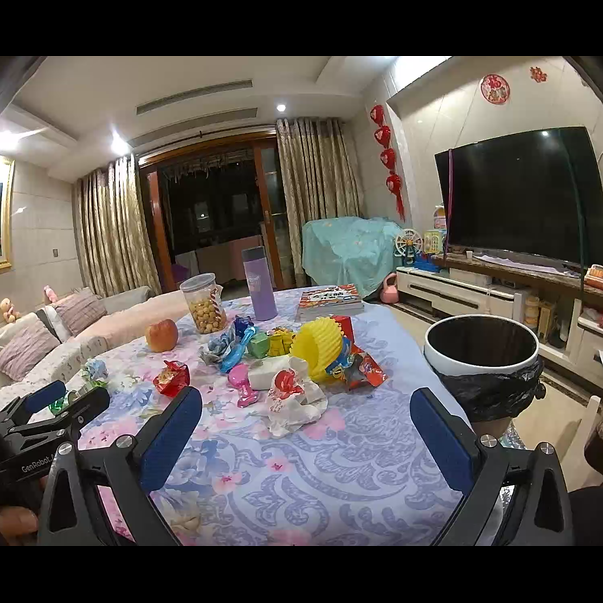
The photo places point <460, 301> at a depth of 135 cm.
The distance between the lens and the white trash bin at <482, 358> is 38 cm.
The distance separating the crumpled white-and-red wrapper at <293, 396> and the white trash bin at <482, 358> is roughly 39 cm.
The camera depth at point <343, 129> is 269 cm.
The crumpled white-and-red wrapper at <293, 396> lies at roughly 25 cm from the camera.
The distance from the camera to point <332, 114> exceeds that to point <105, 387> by 210 cm.
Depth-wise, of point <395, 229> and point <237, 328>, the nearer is point <237, 328>.
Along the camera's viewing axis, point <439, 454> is 7 cm out.
